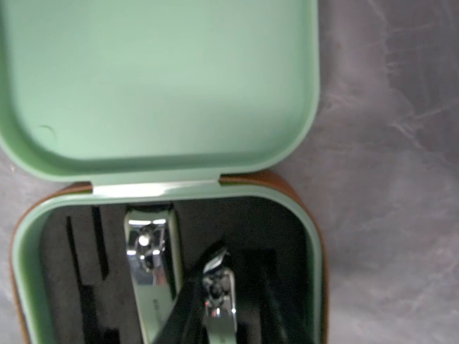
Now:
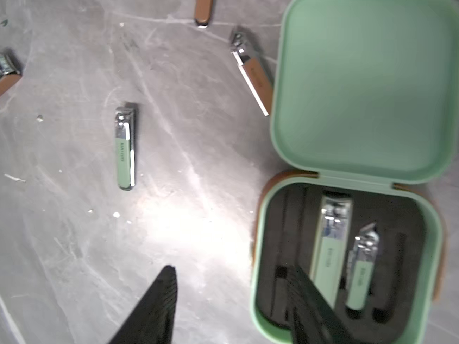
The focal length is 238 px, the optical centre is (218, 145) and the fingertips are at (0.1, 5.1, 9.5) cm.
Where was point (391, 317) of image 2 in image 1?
out of view
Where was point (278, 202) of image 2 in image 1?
[58, 238]
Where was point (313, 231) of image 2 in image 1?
[127, 276]
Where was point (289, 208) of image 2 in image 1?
[80, 245]
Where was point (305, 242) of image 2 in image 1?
[124, 295]
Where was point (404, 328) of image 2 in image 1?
out of view
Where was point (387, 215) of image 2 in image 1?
[236, 226]
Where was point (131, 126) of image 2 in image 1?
out of view
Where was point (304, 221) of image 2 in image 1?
[109, 262]
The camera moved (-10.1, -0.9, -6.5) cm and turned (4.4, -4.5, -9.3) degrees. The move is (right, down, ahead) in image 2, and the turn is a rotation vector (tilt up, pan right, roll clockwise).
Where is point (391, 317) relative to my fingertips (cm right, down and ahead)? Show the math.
In image 1: out of view, so can't triangulate
Depth ≈ 15.4 cm
Right of the camera ≈ 11.2 cm
Down from the camera ≈ 10.4 cm
From the fingertips = (right, down, depth) − fingertips = (11.2, 10.4, 15.4) − (0.1, 5.1, 9.5) = (11.1, 5.3, 5.9) cm
Between the fingers? no
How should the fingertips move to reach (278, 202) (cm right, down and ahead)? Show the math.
In image 1: (58, 238)
Lens distortion: small
With the camera's turn undone = (58, 238) rotated by (-4.4, 4.5, 9.3) degrees = (66, 229)
Shift in x = 66 − 278 = -212 px
Pixels from centre = 66 − 218 = -152 px
Depth = (focal length × move right − pixels from centre × move ahead) ÷ shift = (238 × (-10.1) − (-152) × (-6.5)) ÷ (-212) = (-2403.8 − 988) ÷ (-212) = -3391.8 ÷ (-212) = 16.0 cm
Right of the camera ≈ 4.0 cm
Down from the camera ≈ 3.6 cm
From the fingertips = (right, down, depth) − fingertips = (4.0, 3.6, 16.0) − (0.1, 5.1, 9.5) = (3.9, -1.5, 6.5) cm
Between the fingers? no
